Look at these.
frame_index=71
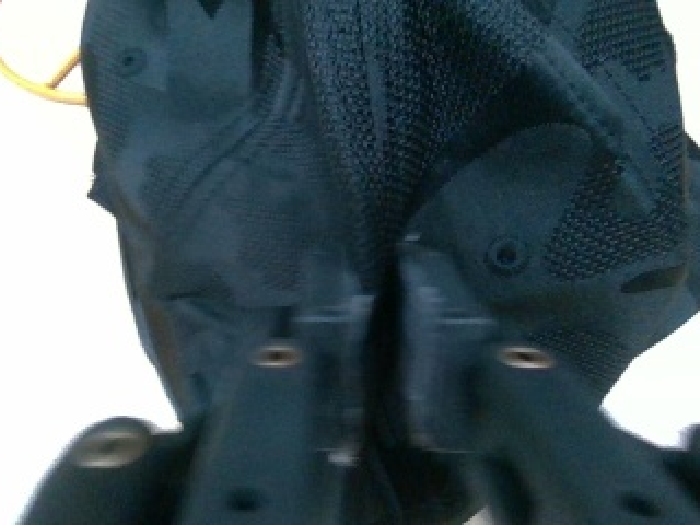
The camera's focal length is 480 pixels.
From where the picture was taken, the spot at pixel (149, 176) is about 0.095 meters away.
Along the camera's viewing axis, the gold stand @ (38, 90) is 0.226 meters out.
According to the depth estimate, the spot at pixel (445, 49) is 0.085 meters from the camera.
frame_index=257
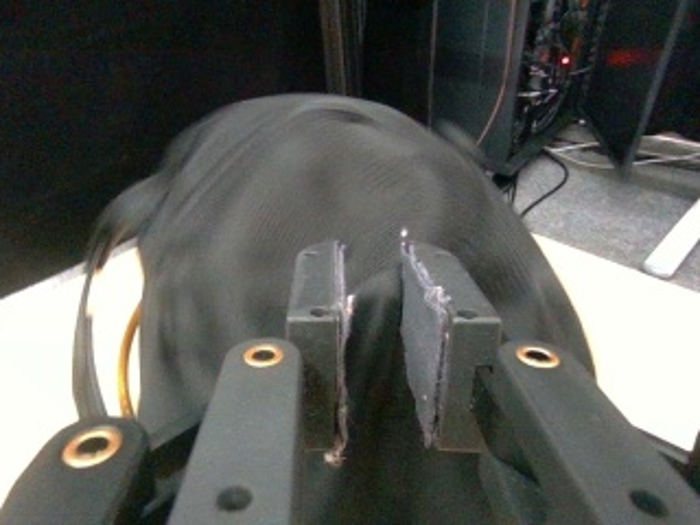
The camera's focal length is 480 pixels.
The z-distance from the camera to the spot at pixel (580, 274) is 0.463 meters.
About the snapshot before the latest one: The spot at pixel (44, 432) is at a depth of 0.160 meters.
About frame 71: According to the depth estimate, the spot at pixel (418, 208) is 0.094 meters from the camera.
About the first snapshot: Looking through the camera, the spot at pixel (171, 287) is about 0.101 meters away.
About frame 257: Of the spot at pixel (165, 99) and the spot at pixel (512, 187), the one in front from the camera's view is the spot at pixel (165, 99).
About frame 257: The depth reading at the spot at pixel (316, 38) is 1.527 meters.
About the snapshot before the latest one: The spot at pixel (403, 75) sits 0.083 meters from the camera.
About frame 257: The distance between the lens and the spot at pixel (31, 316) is 0.465 meters.
